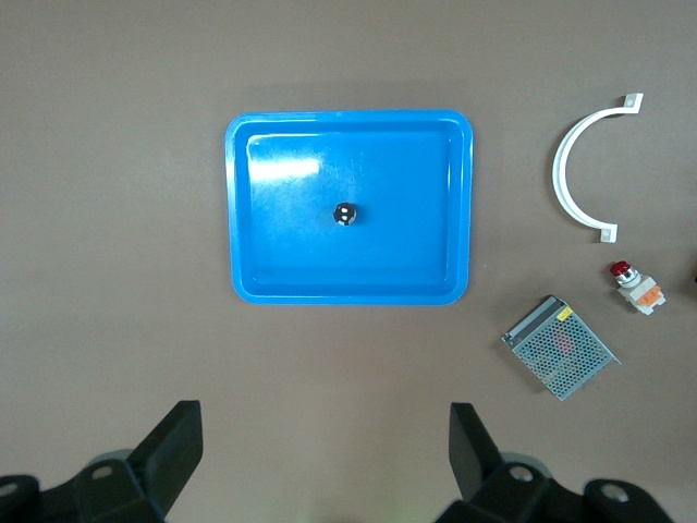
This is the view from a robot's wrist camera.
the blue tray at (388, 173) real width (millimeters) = 329
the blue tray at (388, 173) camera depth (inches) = 23
